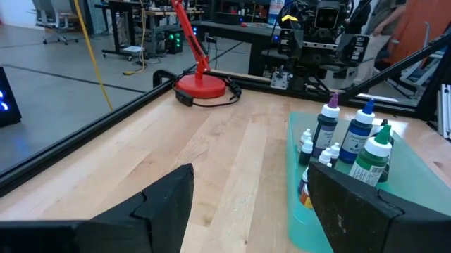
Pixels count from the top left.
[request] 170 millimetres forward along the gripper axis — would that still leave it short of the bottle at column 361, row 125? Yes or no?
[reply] yes
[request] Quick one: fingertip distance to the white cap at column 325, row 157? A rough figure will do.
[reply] 281 millimetres
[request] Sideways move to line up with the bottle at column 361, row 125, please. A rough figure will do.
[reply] right: 204 millimetres
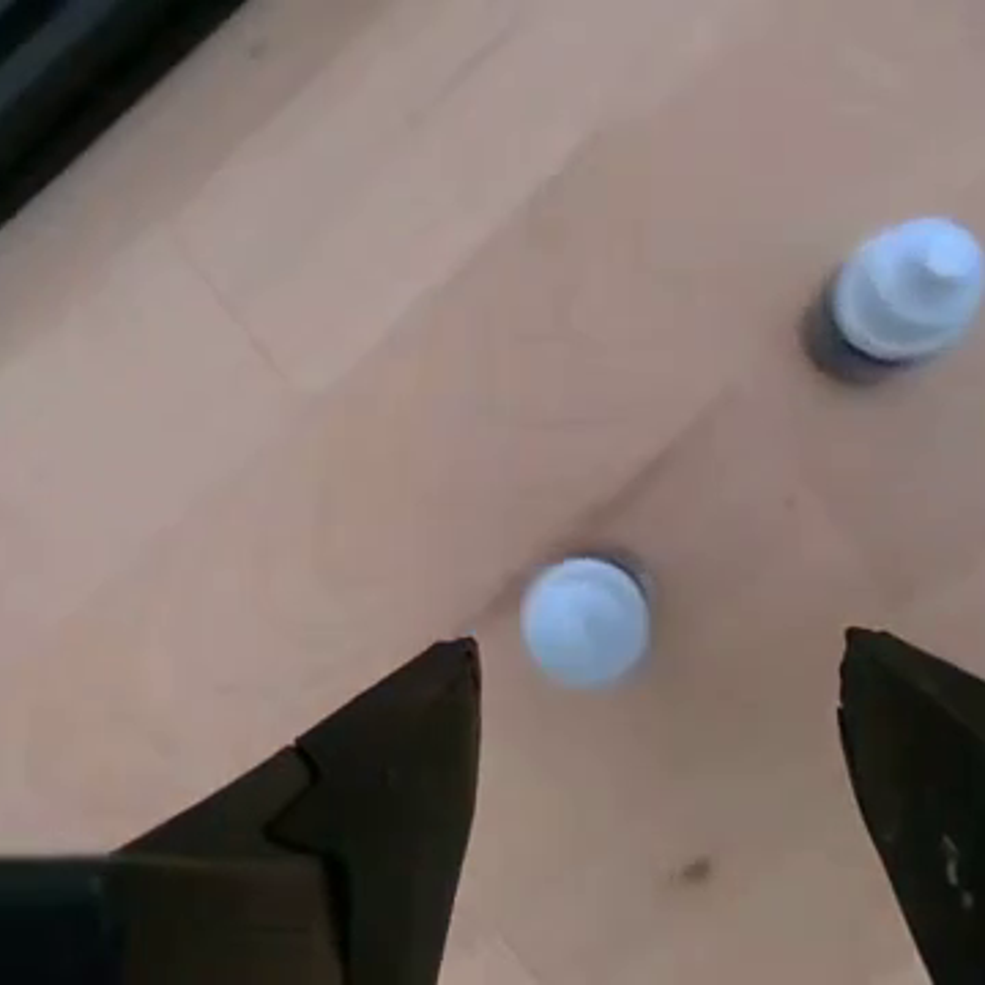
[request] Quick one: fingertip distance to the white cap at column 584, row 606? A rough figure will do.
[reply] 18 millimetres
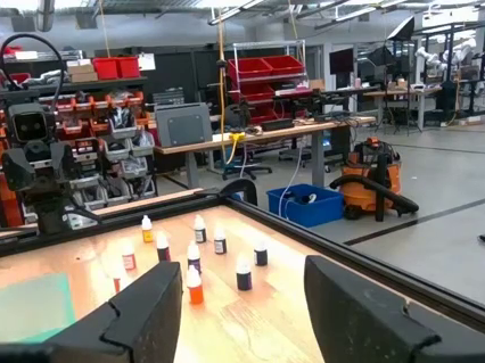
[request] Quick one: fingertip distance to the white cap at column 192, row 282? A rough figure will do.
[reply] 350 millimetres
